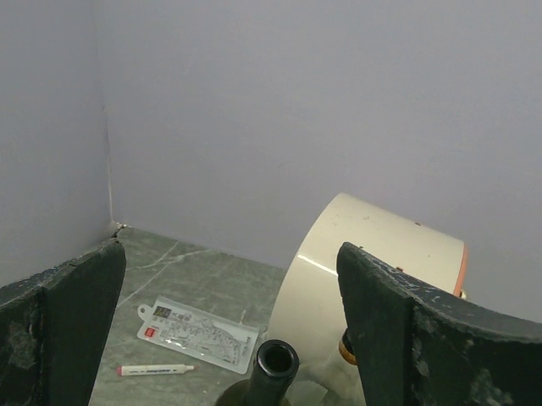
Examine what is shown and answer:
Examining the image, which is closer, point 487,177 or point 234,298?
point 487,177

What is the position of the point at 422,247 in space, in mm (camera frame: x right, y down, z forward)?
(173, 51, 433)

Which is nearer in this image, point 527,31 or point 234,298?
point 527,31

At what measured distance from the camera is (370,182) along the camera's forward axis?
0.60m

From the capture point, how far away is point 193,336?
55.7 centimetres

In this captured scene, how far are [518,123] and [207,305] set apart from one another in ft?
1.74

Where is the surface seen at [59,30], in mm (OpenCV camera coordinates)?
(-279, -228, 461)

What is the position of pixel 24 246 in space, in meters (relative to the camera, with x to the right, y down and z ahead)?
(-0.343, 0.061, 0.482)

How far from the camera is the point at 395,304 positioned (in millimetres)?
97

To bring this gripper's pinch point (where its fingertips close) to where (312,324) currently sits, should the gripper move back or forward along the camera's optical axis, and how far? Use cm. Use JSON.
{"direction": "forward", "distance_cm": 27.6}

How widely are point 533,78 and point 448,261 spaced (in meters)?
0.27

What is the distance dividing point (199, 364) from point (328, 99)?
0.43m

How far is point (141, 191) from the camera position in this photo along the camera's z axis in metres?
0.69

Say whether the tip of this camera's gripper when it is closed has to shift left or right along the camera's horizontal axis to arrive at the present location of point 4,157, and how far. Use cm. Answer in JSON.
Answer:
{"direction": "left", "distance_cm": 30.2}

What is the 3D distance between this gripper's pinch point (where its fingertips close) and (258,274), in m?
0.55

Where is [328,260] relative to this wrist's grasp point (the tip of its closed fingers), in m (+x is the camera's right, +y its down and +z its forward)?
(0.081, 0.047, 0.272)

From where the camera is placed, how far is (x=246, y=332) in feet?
1.91

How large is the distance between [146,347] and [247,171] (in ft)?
1.05

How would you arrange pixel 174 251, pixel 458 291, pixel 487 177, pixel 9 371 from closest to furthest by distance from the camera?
pixel 9 371, pixel 458 291, pixel 487 177, pixel 174 251

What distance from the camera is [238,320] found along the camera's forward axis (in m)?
0.60

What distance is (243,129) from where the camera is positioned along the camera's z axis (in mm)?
588

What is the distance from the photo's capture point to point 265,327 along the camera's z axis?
0.60 metres

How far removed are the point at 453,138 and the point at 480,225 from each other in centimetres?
16.0

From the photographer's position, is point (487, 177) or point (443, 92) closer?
point (443, 92)

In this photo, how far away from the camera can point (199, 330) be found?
0.57 meters

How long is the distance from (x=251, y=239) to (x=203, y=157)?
0.18 meters

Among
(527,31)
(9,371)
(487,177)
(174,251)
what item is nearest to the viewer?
(9,371)
